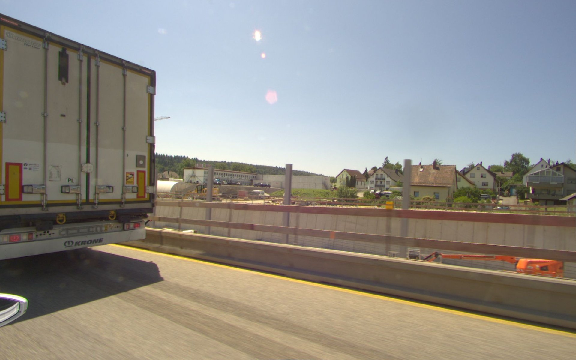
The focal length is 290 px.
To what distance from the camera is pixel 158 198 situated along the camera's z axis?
6.06 meters

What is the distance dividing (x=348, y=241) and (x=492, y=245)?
13442 mm

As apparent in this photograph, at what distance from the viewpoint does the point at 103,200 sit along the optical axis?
5.14 metres

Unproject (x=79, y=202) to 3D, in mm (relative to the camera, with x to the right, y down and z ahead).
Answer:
(-3415, 264, 4807)

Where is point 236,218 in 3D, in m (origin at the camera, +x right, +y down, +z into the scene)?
(-7.56, 4.61, 42.95)

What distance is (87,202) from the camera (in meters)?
4.92

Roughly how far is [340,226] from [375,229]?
3.98 meters

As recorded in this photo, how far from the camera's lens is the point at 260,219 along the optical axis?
133 feet

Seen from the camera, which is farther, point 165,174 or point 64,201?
point 165,174

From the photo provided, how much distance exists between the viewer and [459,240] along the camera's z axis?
27.7m

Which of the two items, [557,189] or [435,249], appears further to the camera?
[557,189]

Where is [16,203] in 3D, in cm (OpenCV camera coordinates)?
(-382, 24, 414)

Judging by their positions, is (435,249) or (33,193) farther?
(435,249)

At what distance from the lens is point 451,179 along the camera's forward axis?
192 feet

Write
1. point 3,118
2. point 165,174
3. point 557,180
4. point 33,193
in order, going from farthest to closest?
point 557,180, point 165,174, point 33,193, point 3,118

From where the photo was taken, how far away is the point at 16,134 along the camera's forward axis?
4191mm

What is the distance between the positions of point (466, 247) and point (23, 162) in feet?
103

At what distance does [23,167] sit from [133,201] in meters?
1.72

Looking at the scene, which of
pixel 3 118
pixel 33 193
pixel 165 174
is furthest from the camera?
pixel 165 174

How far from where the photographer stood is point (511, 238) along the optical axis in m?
25.7

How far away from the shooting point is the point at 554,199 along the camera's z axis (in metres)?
68.9

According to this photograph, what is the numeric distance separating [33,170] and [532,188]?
100484 millimetres

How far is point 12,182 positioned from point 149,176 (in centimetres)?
210
